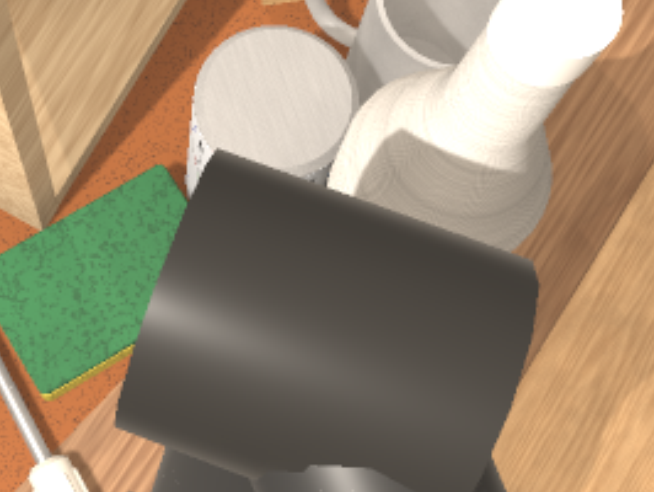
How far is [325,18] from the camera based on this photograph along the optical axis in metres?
0.59

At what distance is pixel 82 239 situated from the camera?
1.780ft

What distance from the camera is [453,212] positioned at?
0.38 metres

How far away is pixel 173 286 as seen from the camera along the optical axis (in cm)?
22.0

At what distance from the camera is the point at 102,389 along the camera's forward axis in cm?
54.9

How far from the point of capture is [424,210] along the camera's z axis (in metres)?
0.38

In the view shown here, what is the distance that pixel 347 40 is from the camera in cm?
59.5

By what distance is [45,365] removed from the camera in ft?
1.71

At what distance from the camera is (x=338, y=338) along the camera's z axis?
0.728 ft
